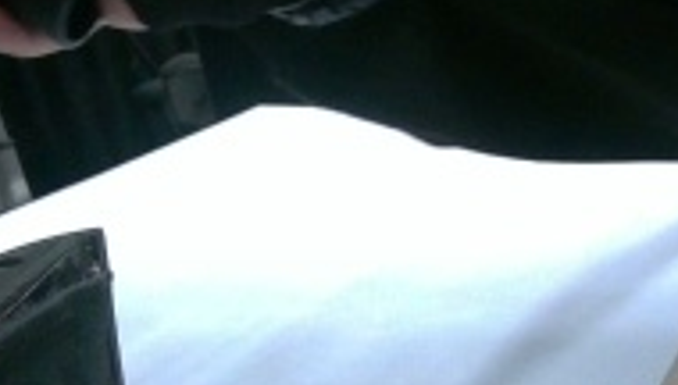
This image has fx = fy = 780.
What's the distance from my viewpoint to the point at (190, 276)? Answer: 0.447 meters
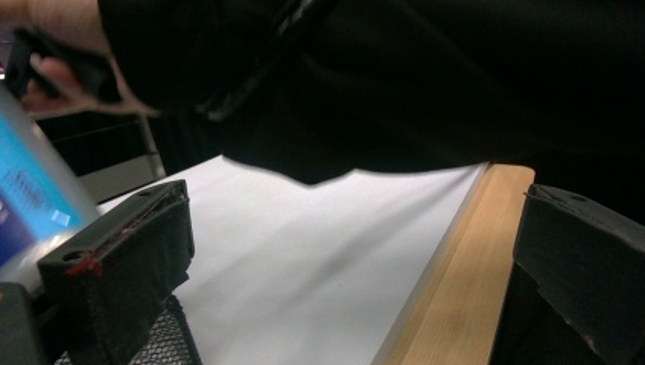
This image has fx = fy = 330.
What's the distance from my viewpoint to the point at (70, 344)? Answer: 0.059 meters
